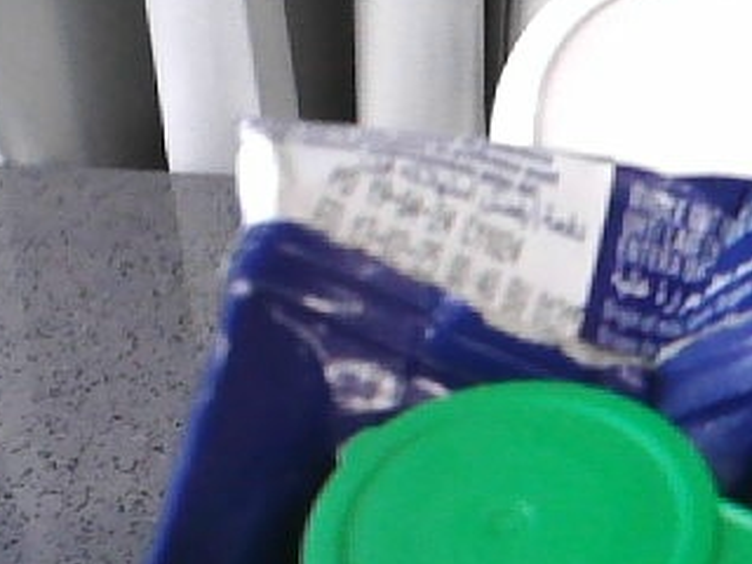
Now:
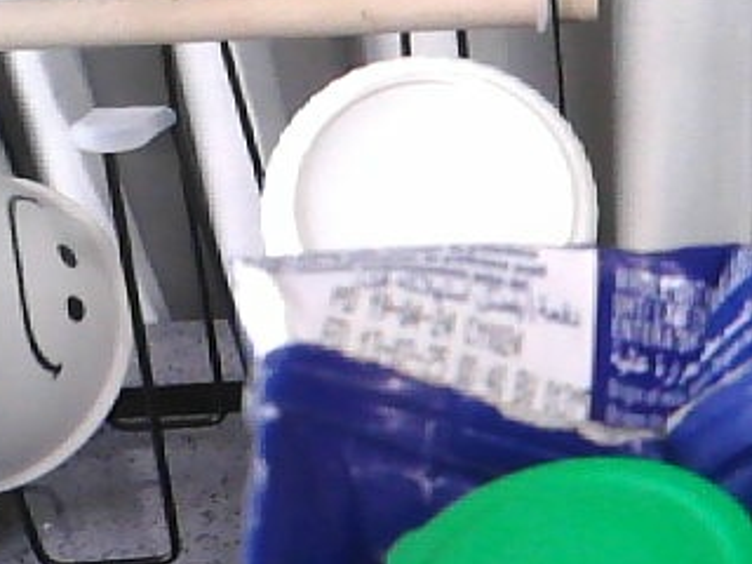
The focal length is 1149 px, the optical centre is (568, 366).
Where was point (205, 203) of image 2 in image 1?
hidden
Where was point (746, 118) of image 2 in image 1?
out of view
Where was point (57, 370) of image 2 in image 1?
out of view
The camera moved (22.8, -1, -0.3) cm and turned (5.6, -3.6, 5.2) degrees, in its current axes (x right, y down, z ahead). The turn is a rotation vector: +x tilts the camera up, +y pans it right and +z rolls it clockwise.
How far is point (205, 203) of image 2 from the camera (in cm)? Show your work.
Same point in image 1: hidden, so can't triangulate
Depth ≈ 48.3 cm
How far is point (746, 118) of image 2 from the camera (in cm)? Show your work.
Same point in image 1: out of view, so can't triangulate
Depth ≈ 47.5 cm
